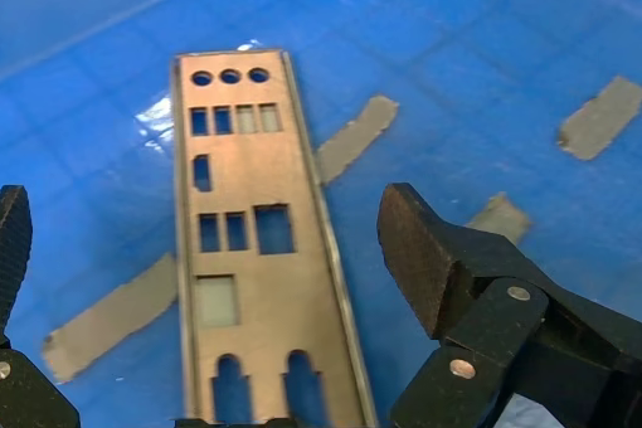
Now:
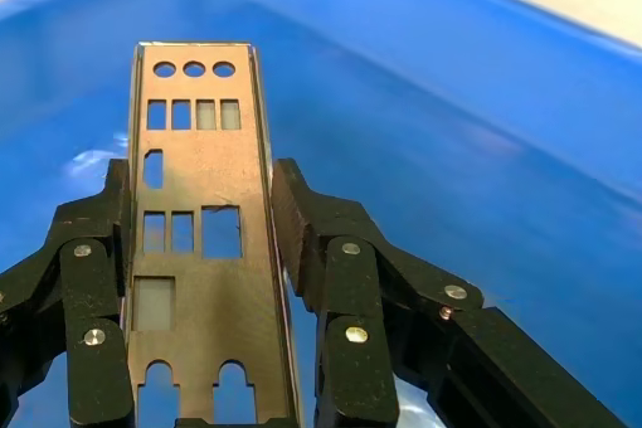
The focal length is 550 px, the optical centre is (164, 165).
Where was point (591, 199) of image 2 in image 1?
out of view
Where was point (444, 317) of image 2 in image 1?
on the gripper
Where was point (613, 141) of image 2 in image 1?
out of view
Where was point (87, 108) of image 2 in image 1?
out of view
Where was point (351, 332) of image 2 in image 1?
on the gripper
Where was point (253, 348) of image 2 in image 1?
moved
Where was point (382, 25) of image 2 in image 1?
out of view
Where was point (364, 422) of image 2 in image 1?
on the gripper
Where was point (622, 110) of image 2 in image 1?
out of view
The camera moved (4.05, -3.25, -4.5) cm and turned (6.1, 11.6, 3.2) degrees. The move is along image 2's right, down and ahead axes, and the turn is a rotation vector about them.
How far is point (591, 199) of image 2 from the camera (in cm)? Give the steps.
Match in image 1: out of view, so can't triangulate
Estimated depth ≈ 28.7 cm
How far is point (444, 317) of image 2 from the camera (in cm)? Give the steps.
Match in image 1: it moves with the camera, so can't triangulate
Estimated depth ≈ 10.2 cm
